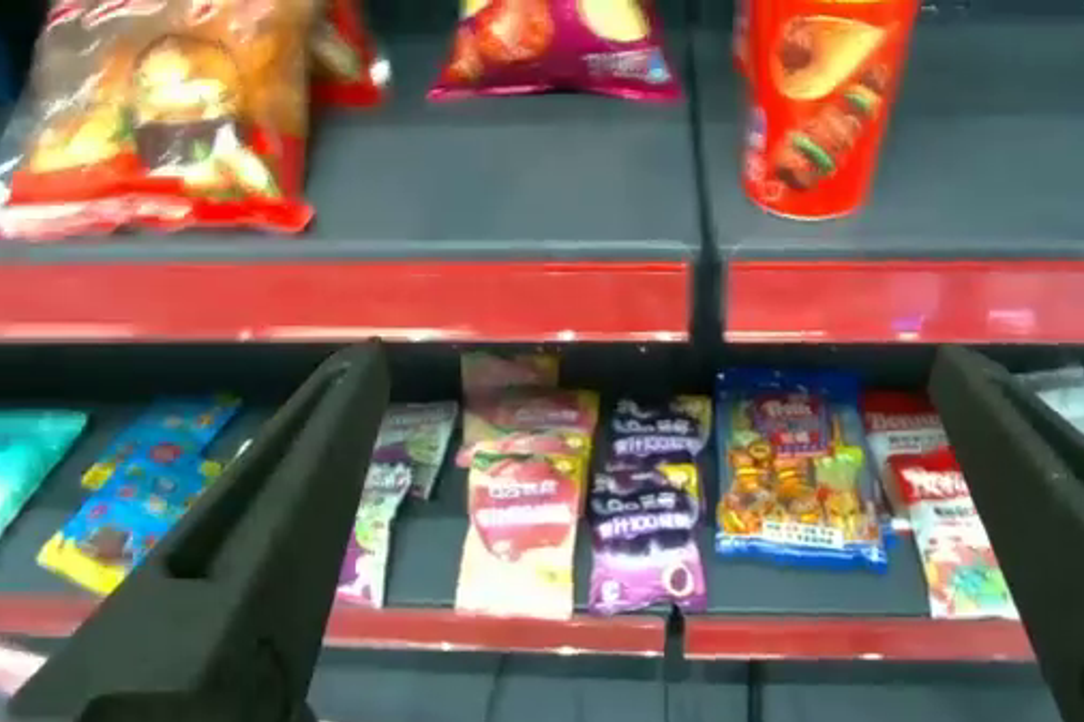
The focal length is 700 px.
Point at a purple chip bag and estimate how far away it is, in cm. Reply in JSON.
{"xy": [534, 43], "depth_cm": 43.6}
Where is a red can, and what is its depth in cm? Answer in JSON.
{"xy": [830, 43], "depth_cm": 29.8}
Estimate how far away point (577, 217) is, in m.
0.363
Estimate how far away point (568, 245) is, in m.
0.345
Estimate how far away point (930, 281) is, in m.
0.333
